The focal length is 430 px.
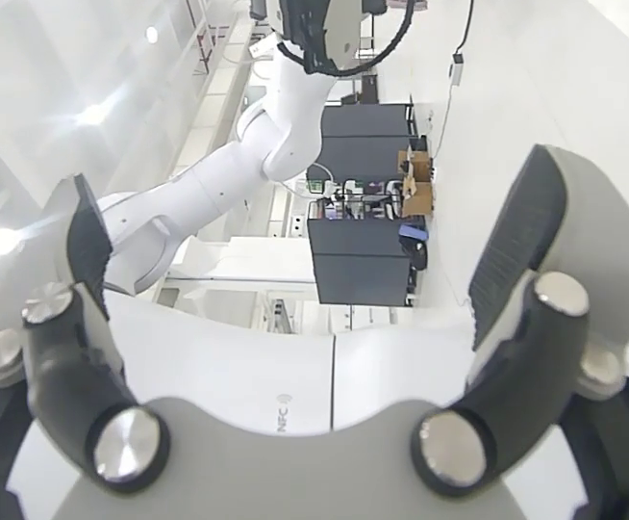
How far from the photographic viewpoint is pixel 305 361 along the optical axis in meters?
0.44

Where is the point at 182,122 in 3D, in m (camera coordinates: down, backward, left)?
(-2.408, -7.054, 2.319)

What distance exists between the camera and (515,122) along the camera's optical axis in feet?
7.46

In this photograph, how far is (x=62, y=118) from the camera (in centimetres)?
517.0

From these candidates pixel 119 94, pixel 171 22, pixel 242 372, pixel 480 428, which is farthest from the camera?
pixel 171 22

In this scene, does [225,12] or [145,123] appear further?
[225,12]

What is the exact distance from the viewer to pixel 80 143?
5476 mm

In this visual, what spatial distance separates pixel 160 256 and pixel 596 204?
0.60 m

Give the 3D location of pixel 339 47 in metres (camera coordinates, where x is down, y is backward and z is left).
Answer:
(-0.114, -0.210, -0.013)

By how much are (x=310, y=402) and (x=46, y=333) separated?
352mm

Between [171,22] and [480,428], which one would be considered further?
[171,22]

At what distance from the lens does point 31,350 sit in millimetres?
77

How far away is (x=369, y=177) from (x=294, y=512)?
5.07m

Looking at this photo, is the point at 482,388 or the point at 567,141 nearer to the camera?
the point at 482,388

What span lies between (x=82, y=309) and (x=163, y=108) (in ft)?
24.27

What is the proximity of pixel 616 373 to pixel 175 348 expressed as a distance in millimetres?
414

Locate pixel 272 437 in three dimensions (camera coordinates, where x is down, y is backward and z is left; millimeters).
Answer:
(24, -70, 6)

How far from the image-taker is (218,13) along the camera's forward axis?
23.145ft

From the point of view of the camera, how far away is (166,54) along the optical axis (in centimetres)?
652.5

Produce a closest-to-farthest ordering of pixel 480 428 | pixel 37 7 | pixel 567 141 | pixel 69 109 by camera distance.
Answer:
1. pixel 480 428
2. pixel 567 141
3. pixel 37 7
4. pixel 69 109

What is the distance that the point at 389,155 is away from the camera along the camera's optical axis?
479.3 cm

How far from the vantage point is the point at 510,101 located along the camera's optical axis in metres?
2.31

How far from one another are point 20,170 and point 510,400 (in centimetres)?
606.0
